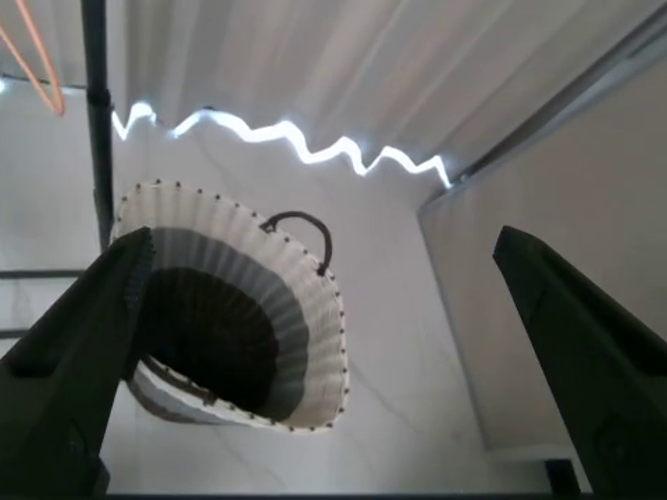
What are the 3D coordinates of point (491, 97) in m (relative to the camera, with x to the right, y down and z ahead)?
(0.485, -0.473, 1.458)

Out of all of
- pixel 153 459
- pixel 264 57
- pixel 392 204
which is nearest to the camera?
pixel 153 459

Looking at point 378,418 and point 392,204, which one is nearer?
point 378,418

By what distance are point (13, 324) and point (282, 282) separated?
0.643 metres

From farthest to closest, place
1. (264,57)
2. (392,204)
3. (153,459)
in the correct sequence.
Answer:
1. (392,204)
2. (264,57)
3. (153,459)

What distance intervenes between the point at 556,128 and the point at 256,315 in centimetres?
96.2

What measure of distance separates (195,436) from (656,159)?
1.251 m

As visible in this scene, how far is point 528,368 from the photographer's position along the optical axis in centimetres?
132.1

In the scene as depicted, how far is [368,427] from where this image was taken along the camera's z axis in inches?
50.67

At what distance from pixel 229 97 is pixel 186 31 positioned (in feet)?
1.029

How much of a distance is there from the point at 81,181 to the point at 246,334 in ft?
2.056

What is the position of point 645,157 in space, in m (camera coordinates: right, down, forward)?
(0.717, -0.214, 1.115)

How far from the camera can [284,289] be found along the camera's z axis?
100.8cm

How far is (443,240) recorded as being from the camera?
1612 millimetres

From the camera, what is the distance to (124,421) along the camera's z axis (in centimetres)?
100.8

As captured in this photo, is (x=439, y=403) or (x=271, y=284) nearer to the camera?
(x=271, y=284)

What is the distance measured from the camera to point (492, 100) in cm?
146.0

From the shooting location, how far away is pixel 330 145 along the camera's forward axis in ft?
5.256

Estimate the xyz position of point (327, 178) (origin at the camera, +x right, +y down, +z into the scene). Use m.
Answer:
(-0.025, -0.245, 1.560)

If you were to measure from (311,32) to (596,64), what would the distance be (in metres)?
0.761

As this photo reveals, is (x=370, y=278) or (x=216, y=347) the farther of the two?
(x=370, y=278)

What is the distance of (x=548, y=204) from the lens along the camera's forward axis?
132.2cm

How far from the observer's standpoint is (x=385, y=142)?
5.342 ft
